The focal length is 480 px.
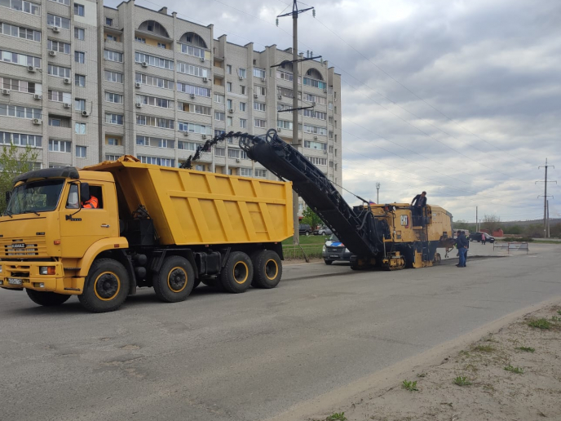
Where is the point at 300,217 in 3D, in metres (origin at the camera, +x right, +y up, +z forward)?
(2.88, -1.02, 70.62)

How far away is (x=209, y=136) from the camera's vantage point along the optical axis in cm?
6223

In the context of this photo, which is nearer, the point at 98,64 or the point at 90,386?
the point at 90,386

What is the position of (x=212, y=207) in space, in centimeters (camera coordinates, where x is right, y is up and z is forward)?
(-165, 7, 1169)

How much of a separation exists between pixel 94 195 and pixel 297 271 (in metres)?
11.3

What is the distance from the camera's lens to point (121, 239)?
9.69 meters

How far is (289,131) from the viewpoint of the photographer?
249 feet

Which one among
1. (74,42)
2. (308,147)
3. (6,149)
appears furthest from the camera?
(308,147)

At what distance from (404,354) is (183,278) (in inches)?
230

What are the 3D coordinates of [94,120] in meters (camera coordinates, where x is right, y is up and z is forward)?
(-19.59, 9.46, 50.47)

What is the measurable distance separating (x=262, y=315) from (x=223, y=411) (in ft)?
15.6

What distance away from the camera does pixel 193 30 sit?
206 ft

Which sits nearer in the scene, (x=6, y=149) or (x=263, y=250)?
(x=263, y=250)

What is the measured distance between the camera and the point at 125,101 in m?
56.1

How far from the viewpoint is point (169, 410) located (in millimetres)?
4301

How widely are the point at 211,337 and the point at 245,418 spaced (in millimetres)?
3138

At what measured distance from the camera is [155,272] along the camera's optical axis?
34.1 feet

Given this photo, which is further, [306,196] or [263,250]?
[306,196]

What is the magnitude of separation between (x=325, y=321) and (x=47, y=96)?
152 ft

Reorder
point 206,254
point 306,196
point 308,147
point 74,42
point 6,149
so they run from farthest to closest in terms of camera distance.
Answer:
point 308,147
point 74,42
point 6,149
point 306,196
point 206,254

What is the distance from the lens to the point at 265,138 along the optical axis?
48.0ft

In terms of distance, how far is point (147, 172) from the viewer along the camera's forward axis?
10260 mm

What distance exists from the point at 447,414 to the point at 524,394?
3.45 feet
